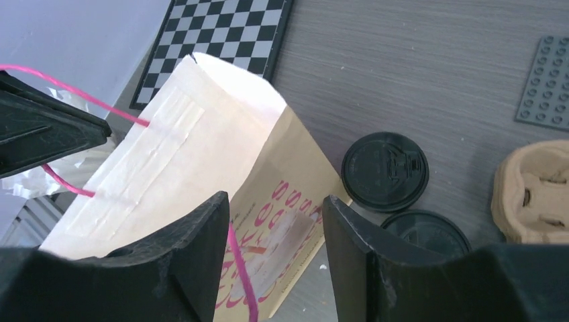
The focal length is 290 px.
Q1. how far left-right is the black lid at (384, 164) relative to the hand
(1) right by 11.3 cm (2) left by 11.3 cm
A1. (1) right by 11.3 cm

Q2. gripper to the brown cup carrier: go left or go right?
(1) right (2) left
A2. (1) right

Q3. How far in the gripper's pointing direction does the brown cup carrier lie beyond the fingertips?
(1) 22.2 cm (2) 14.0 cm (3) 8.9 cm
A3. (3) 8.9 cm

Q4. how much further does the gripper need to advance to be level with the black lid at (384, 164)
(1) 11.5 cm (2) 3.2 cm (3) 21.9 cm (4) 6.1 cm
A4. (1) 11.5 cm

